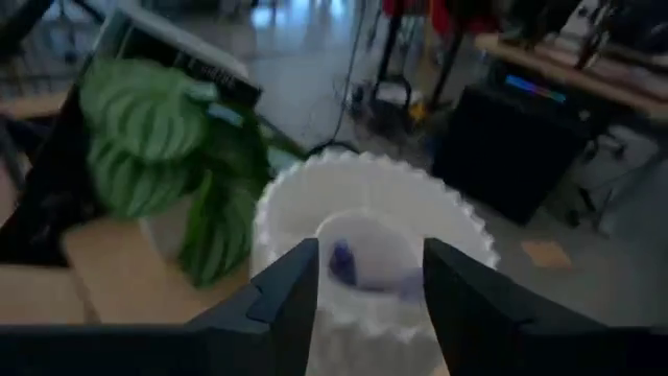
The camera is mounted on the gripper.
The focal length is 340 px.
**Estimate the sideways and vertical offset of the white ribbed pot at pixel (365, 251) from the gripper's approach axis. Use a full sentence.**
Move the gripper 4 mm to the right and 32 mm down.

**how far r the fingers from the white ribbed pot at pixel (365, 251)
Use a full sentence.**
The separation between the fingertips and the white ribbed pot at pixel (365, 251) measures 61 mm.

